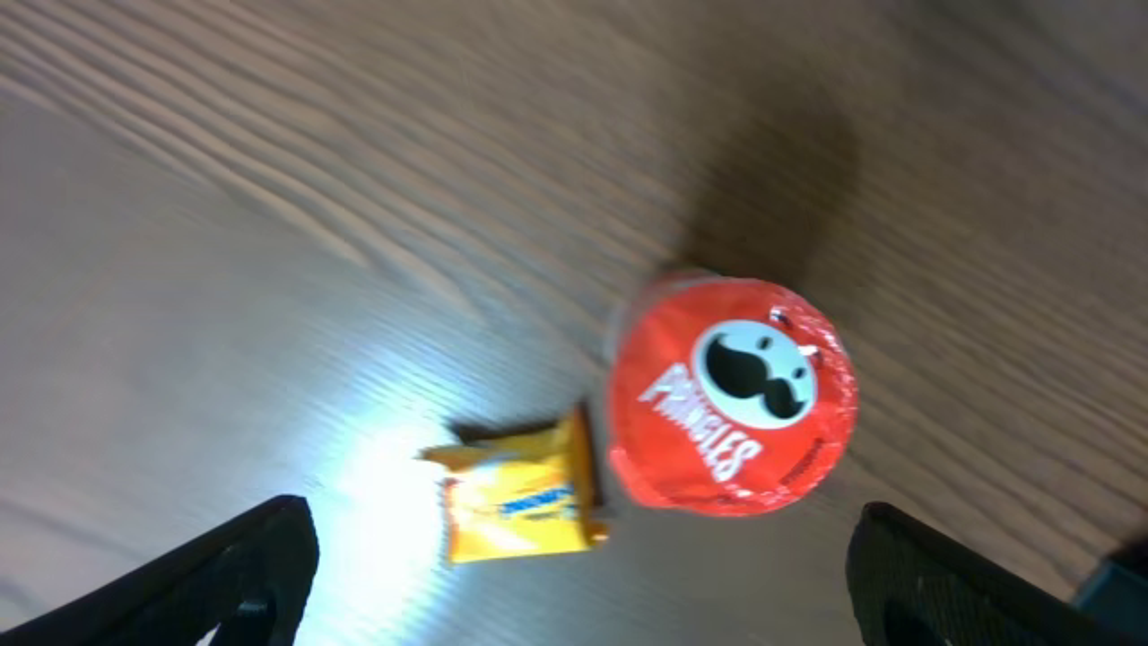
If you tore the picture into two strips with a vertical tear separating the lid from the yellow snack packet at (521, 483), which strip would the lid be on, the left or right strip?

Right.

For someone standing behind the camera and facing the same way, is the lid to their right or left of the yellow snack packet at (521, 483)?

Right.

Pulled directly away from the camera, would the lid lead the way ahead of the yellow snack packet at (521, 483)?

No.

